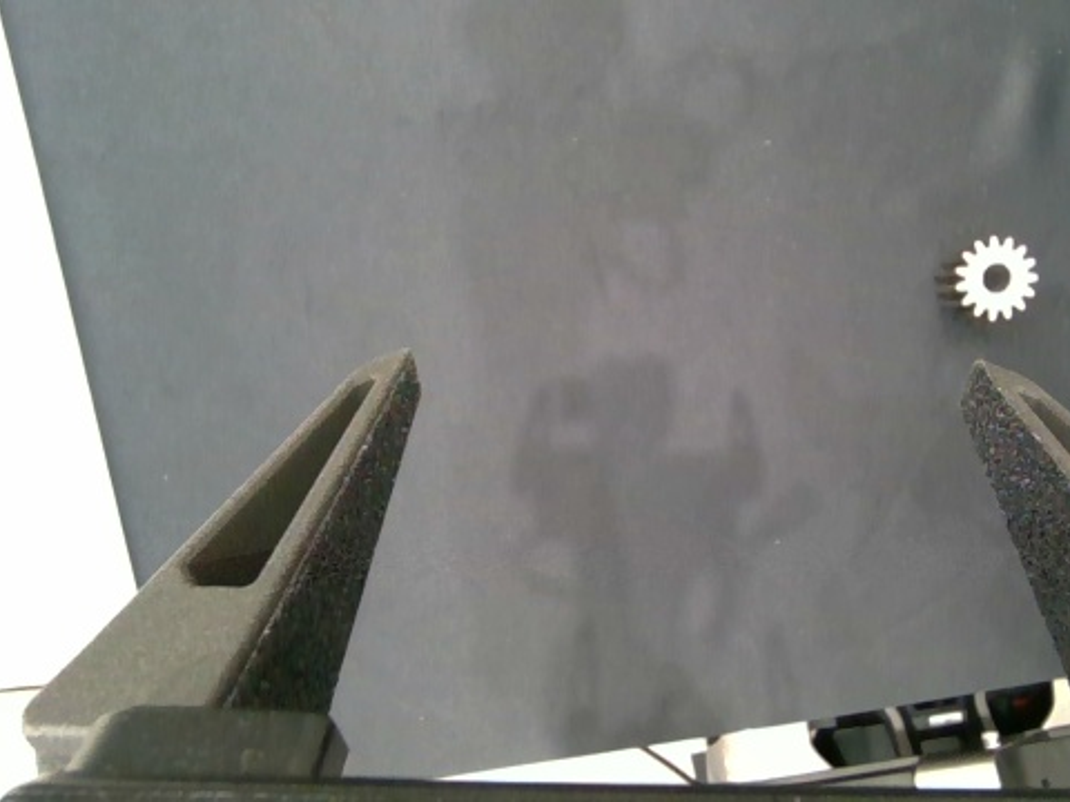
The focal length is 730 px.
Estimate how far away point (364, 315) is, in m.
0.388
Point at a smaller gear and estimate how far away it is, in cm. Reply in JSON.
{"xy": [995, 275], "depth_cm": 37.4}
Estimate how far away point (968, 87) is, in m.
0.383
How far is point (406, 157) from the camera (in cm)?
38.2
